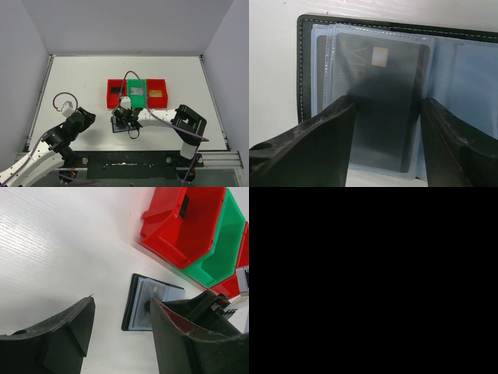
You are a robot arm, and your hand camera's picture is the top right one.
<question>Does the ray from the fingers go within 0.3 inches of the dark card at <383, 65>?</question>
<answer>No.</answer>
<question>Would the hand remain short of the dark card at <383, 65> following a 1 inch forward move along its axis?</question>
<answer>No.</answer>
